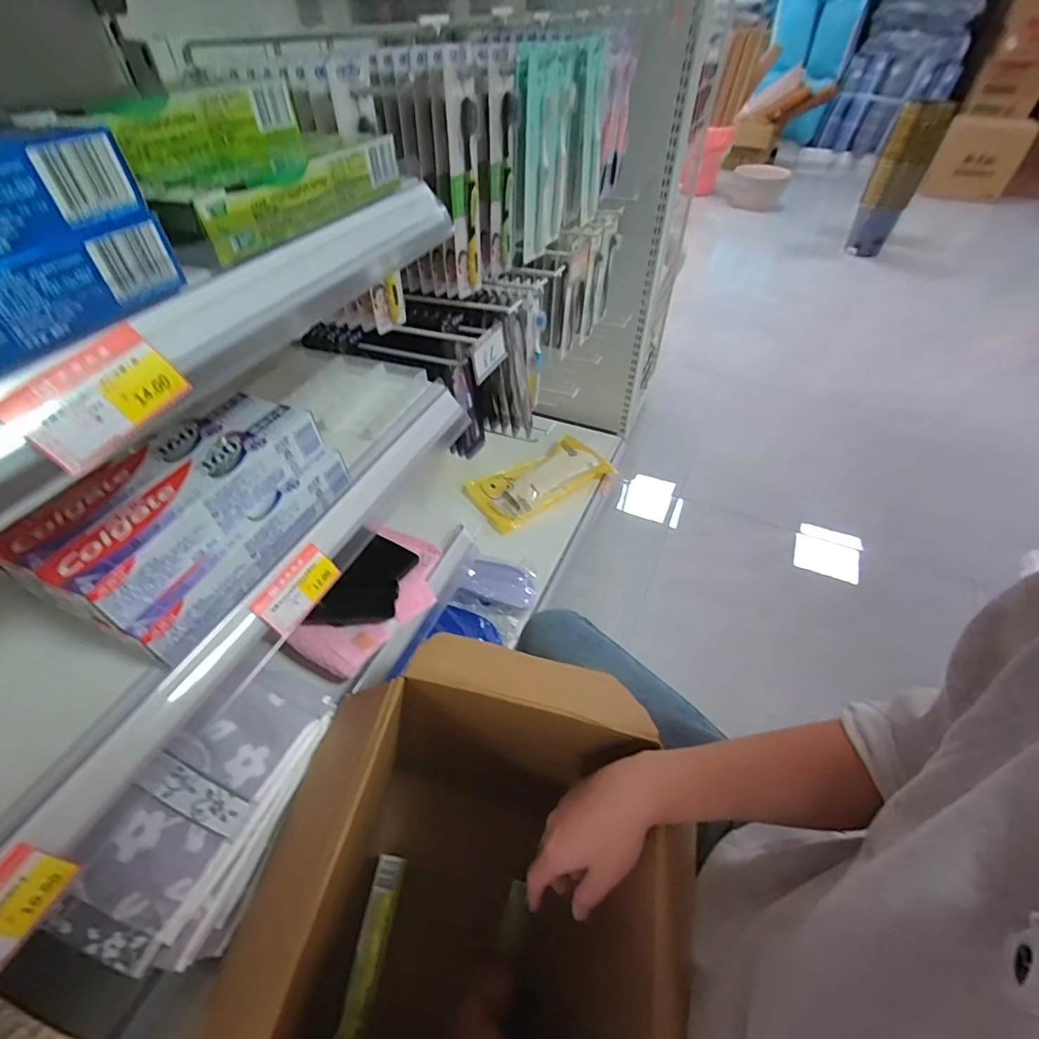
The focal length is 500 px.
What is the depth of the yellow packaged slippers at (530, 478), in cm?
143.3
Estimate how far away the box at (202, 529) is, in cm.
36.1
